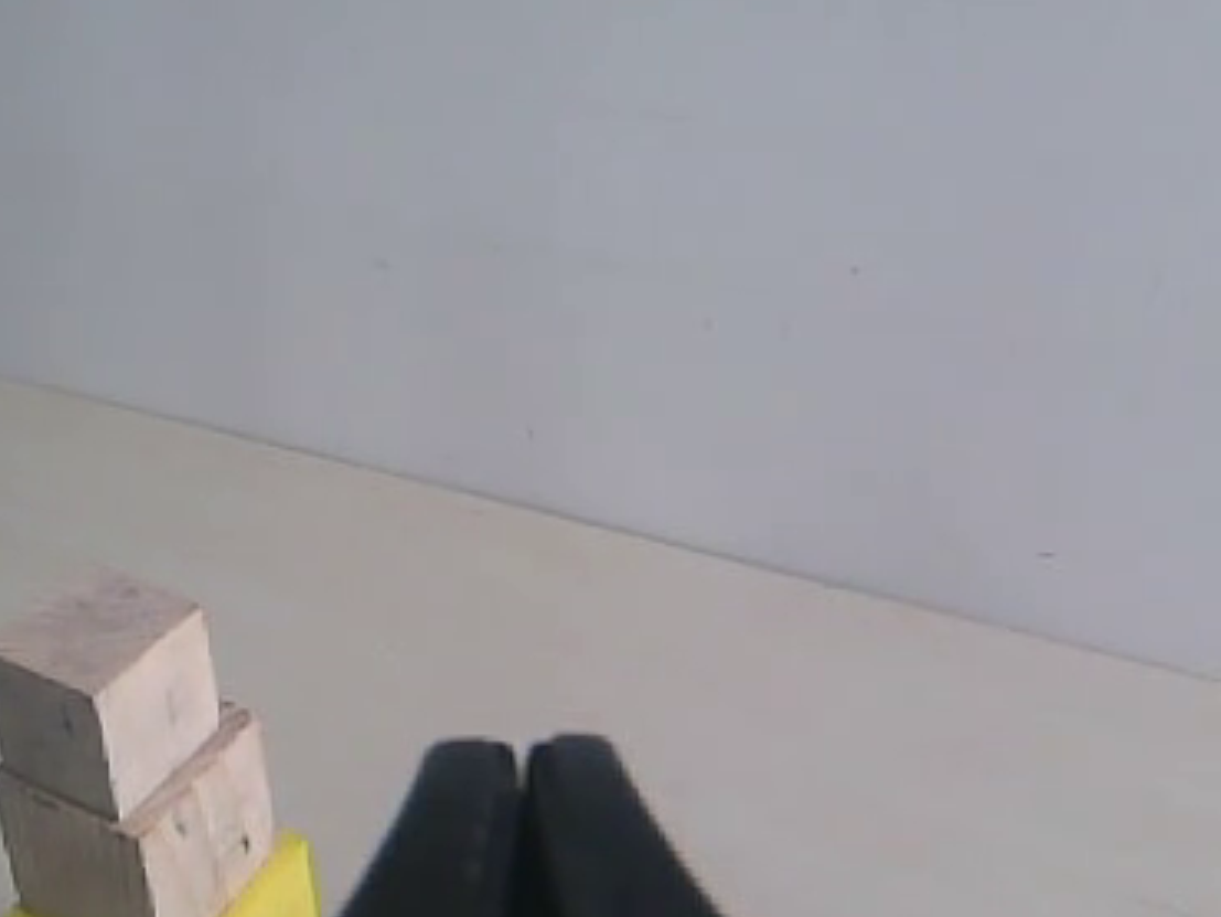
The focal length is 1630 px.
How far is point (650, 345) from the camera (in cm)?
76.1
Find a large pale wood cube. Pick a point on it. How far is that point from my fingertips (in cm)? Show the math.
Where the fingertips would meet: at (519, 865), depth ≈ 12.0 cm
Large pale wood cube: at (97, 683), depth ≈ 37.7 cm
Forward = object depth − fingertip depth = 37.7 − 12.0 = 25.7 cm
Right of the fingertips ≈ -9.4 cm
Down from the fingertips ≈ 3.0 cm
Straight-line distance = √(forward² + right² + down²) = √(25.7² + (-9.4)² + 3.0²) = 27.5 cm
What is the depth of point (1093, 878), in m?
0.612
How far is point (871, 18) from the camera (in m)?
0.638
